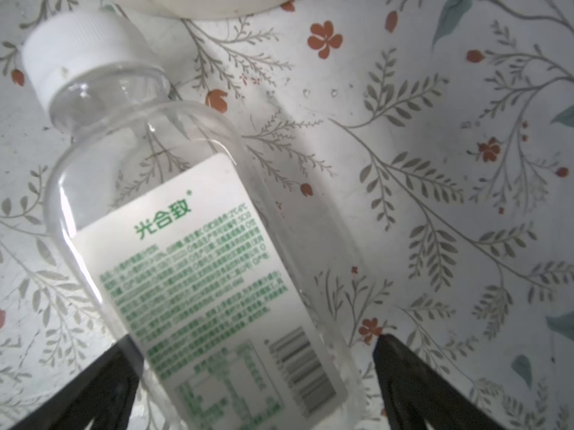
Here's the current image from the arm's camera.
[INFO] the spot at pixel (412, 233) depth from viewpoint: 5.4 inches
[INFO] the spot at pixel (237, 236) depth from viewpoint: 2.9 inches
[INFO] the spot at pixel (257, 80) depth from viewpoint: 4.4 inches
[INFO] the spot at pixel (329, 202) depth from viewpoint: 4.9 inches
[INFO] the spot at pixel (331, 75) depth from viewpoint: 4.7 inches
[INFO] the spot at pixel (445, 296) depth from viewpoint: 5.7 inches
